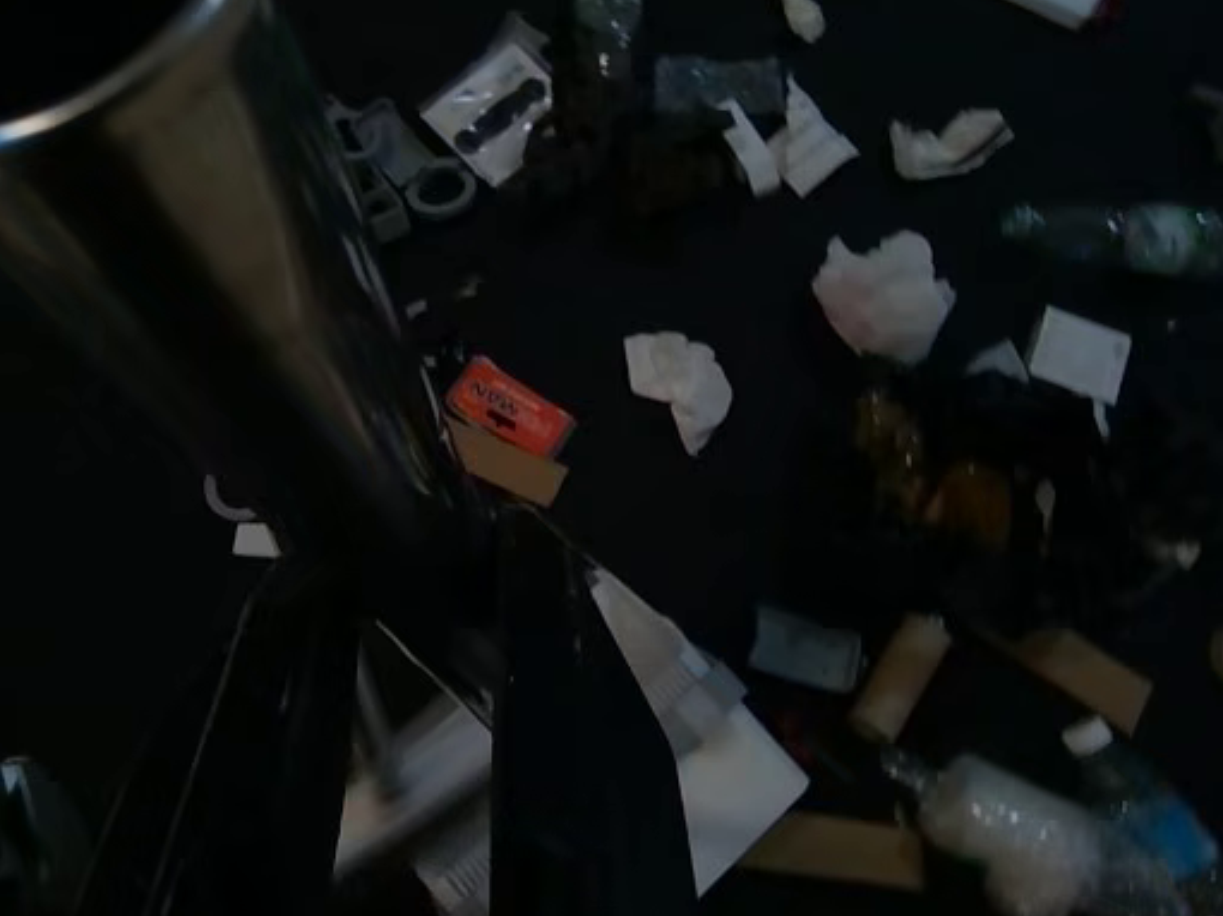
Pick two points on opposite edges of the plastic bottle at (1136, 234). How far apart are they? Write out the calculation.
Physical size ≈ 4.3 cm
Endpoints: (1134, 269), (1138, 207)
Size in the image = √((1138 - 1134)² + (269 - 207)²) = 62 px
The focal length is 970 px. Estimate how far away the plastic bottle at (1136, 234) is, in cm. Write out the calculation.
Distance = focal length × physical size / size in the image = 970 × 4.3 / 62 = 67.3 cm
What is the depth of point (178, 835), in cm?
6.5
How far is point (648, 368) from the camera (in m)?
0.659
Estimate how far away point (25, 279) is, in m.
0.066
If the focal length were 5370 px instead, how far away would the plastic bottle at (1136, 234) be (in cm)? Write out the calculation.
Distance = focal length × physical size / size in the image = 5370 × 4.3 / 62 = 372.4 cm
